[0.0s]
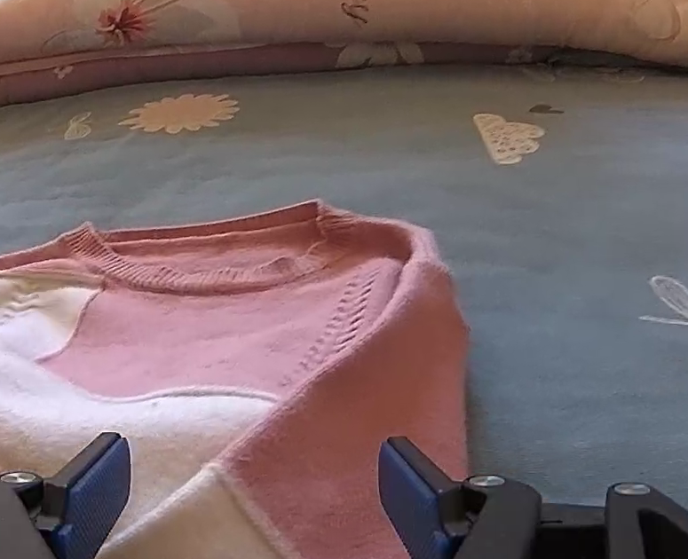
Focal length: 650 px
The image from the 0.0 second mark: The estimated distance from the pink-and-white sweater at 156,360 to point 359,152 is 324 mm.
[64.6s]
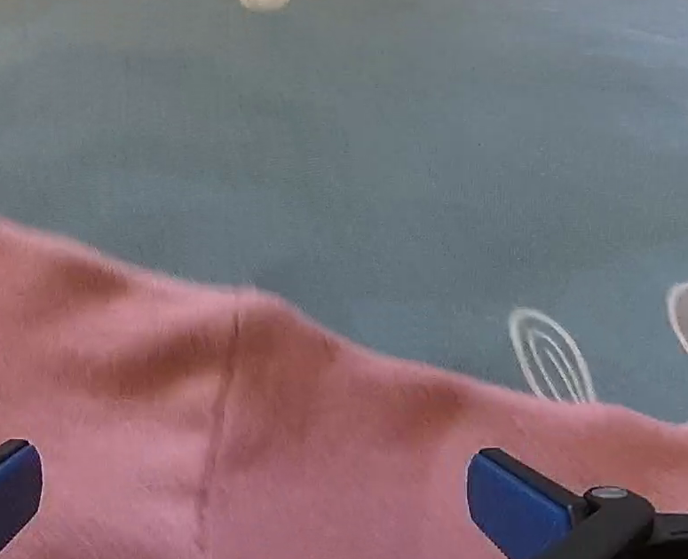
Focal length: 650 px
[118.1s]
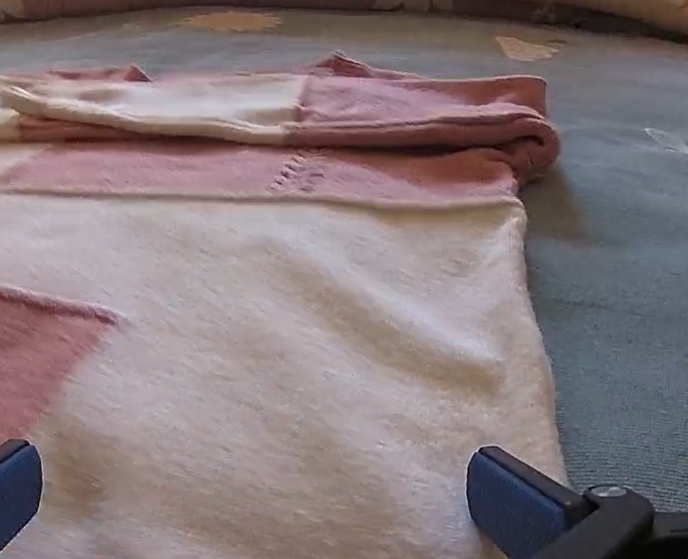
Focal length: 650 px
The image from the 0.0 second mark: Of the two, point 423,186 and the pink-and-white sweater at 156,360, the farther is point 423,186.
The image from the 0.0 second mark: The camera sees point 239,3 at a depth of 817 mm.
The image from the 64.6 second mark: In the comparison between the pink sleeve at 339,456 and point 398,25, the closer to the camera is the pink sleeve at 339,456.
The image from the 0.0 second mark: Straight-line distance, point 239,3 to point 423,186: 453 mm.
